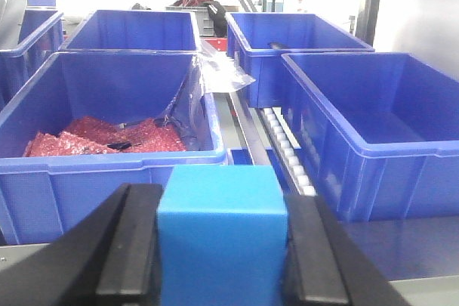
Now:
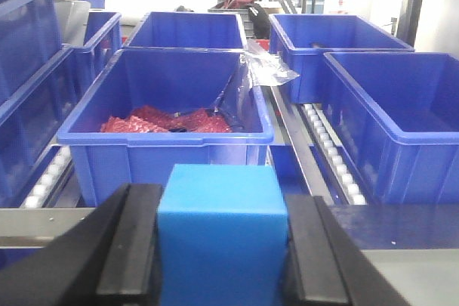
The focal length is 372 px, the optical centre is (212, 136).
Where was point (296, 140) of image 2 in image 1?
[254, 151]
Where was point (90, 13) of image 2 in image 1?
[26, 12]
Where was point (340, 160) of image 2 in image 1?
[301, 170]
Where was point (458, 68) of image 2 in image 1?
[419, 68]
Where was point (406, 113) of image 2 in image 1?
[367, 116]
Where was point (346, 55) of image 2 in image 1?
[305, 57]
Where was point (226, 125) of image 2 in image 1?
[176, 137]
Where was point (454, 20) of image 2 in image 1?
[412, 18]
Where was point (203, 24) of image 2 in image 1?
[155, 23]
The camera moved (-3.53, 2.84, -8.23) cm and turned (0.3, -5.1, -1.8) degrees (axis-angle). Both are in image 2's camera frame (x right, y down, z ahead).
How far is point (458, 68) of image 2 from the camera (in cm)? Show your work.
Match in image 1: (419, 68)
Lens distortion: small
Without the rotation = (419, 68) rotated by (-0.3, 5.1, 1.8) degrees = (467, 74)
Disparity in x = 467 - 458 = 9 px, too small to triangulate
Estimated depth ≈ 93.0 cm
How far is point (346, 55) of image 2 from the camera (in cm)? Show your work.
Match in image 1: (305, 57)
Lens distortion: small
Without the rotation = (305, 57) rotated by (-0.3, 5.1, 1.8) degrees = (343, 60)
Disparity in y = 60 - 55 = 5 px, too small to triangulate
Estimated depth ≈ 97.7 cm
